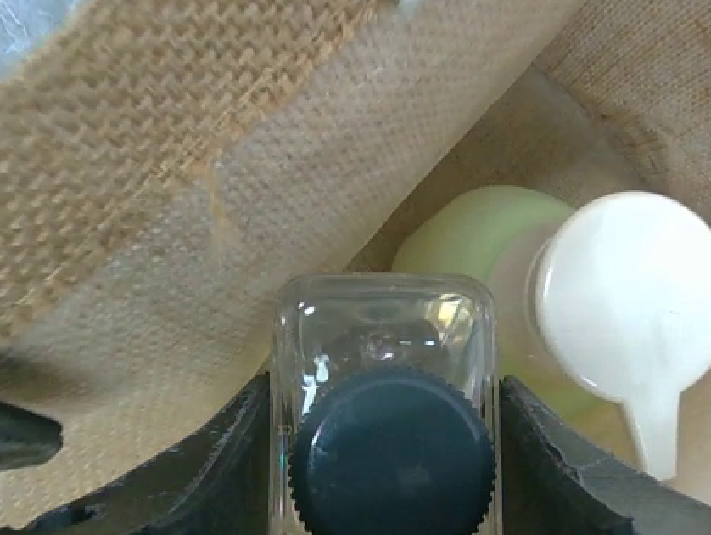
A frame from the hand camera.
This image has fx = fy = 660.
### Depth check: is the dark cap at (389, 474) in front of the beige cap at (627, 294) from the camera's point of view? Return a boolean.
True

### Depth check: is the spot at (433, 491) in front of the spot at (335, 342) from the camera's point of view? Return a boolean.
True

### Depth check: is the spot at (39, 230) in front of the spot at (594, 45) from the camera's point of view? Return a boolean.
True

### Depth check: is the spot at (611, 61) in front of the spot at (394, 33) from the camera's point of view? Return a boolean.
False

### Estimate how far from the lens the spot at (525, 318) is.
15.4 cm.

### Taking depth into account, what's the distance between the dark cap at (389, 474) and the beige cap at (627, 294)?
7.4 cm.

